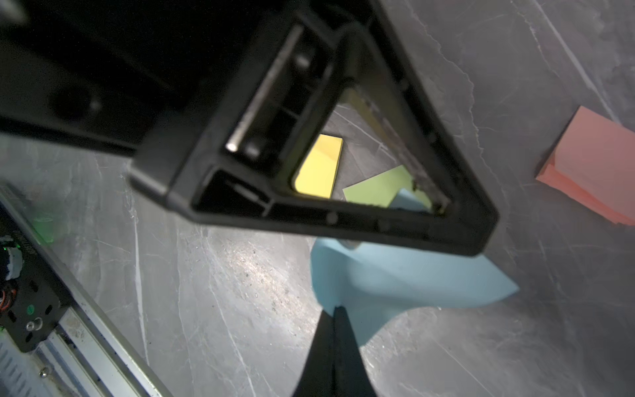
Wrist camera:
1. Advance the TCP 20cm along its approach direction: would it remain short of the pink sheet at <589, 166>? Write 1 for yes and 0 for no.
0
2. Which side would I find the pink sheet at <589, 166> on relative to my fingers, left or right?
right
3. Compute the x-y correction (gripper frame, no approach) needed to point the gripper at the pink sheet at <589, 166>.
22.2cm to the right, 2.2cm up
